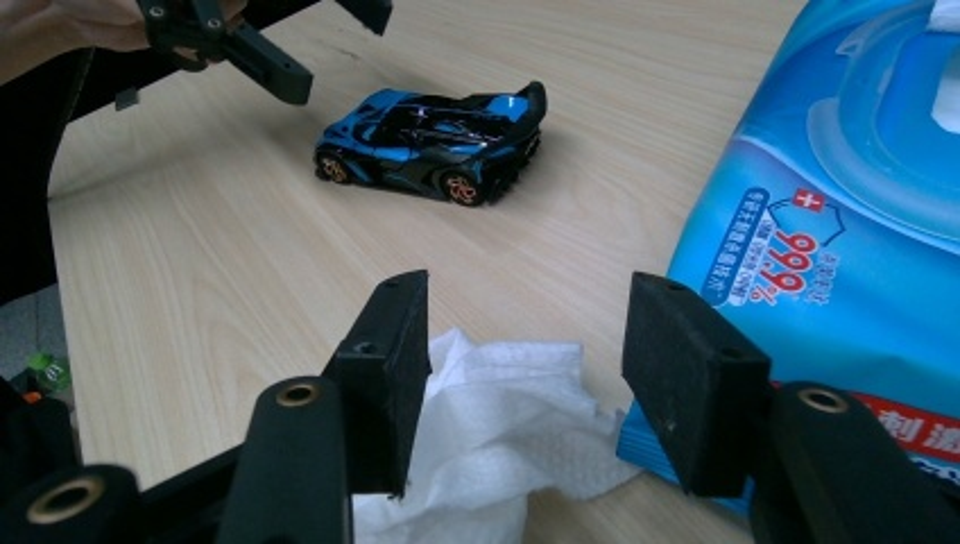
Report the vector from the camera to the white tissue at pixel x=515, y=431 as three numbers in m, with axes x right, y down, z forward.
(0.011, 0.049, 0.150)

What is the position of the car expressed in the camera frame? Axes: x right, y down, z forward. Answer in m.
(-0.019, -0.063, 0.252)

Estimate the offset from the camera to the wipes pack in m, expressed along x right, y down, z forward.
(0.079, -0.004, 0.115)

